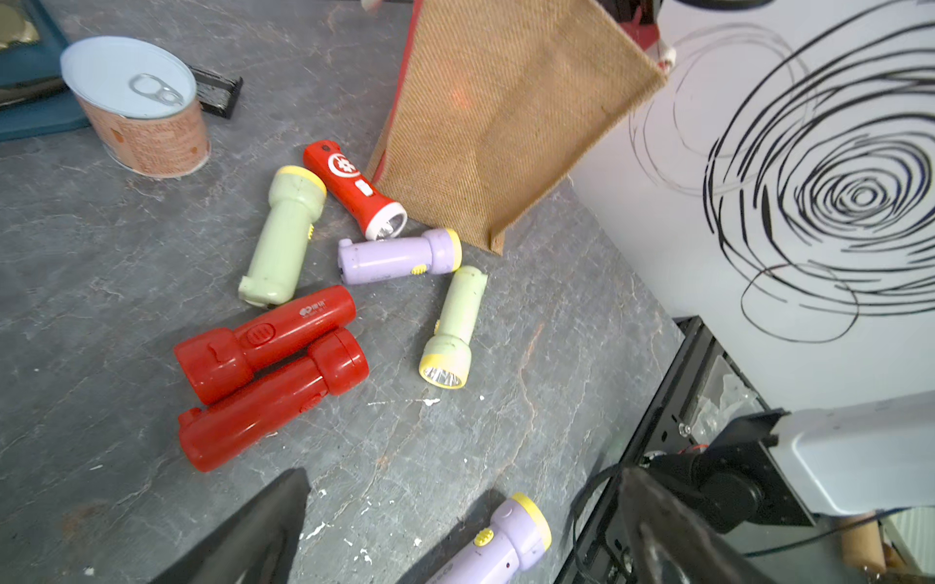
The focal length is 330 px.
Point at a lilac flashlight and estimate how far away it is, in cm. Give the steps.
Position in the image: (387, 258)
Opposite edges: (338, 263), (461, 249)
Size in the image = sqrt((461 - 338)**2 + (263 - 249)**2) = 124 px
Actual size ~ 12.1 cm
Depth = focal length * actual size / size in the image = 330 * 12.1 / 124 = 32.2 cm
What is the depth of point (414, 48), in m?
0.244
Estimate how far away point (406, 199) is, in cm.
37.1
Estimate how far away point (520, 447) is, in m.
0.333
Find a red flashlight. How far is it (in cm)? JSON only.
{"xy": [222, 357], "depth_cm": 21.8}
